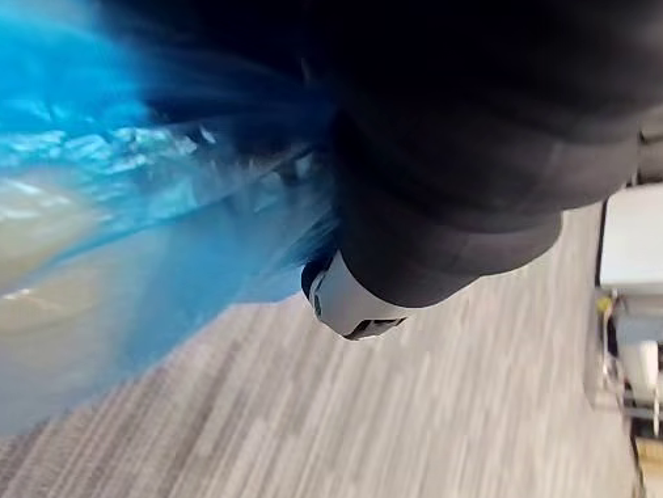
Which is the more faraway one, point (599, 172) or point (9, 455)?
Point (9, 455).

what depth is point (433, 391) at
About 123.0 centimeters.

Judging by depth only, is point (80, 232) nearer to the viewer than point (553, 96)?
No.

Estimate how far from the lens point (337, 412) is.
About 88.0 centimeters.

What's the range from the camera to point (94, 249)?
About 10.5 centimeters.

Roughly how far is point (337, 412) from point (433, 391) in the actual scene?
About 47.5 centimeters.

